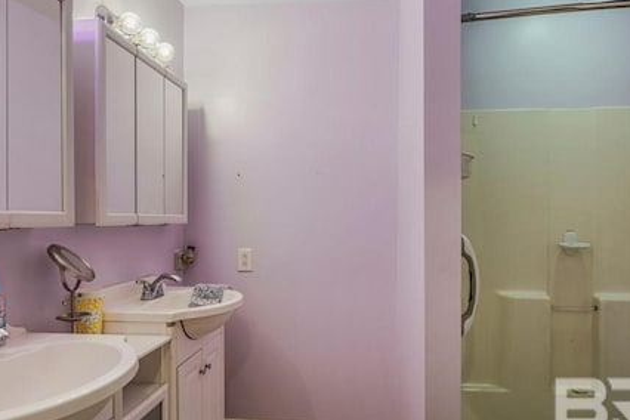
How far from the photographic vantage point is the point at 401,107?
1847mm

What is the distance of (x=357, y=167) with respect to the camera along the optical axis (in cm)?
199

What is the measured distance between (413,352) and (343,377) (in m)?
0.75

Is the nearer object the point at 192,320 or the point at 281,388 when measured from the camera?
the point at 192,320

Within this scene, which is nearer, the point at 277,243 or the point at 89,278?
the point at 89,278

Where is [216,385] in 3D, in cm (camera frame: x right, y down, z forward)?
(-46, 83, 165)

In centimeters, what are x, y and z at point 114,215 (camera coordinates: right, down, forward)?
(-77, 2, 137)

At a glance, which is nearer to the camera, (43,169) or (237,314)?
(43,169)

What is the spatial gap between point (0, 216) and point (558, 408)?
234 cm

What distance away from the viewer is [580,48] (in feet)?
6.01

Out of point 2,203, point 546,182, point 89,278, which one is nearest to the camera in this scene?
point 2,203

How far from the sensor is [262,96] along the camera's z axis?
6.69 feet

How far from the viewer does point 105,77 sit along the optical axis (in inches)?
52.1

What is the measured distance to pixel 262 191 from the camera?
6.66 ft

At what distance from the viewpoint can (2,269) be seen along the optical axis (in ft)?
3.46

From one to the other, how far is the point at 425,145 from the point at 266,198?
111 centimetres

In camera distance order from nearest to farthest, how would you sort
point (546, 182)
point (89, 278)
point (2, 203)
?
point (2, 203) → point (89, 278) → point (546, 182)

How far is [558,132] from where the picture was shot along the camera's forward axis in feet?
5.92

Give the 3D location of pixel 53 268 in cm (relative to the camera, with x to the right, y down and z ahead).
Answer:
(-91, 21, 124)

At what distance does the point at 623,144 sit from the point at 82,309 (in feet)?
8.31

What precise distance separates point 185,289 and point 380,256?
1050 millimetres

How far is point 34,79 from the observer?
41.9 inches

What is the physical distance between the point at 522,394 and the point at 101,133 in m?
2.20
